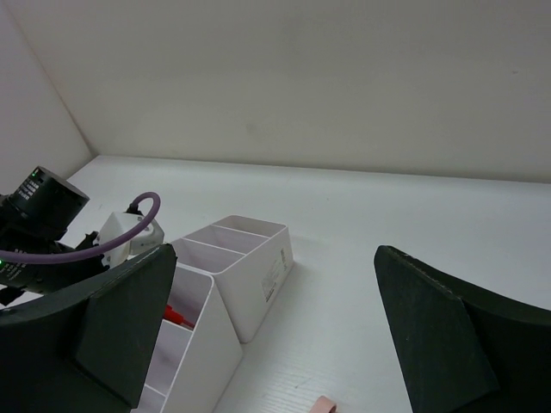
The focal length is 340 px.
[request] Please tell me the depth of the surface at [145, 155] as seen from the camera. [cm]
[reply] 85 centimeters.
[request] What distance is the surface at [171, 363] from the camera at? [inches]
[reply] 16 inches.
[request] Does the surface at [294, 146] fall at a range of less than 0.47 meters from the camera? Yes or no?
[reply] No.
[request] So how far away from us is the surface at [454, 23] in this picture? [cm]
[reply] 44 centimeters.
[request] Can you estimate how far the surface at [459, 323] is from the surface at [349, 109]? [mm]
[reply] 536 millimeters.
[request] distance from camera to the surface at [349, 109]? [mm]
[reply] 574 millimeters.
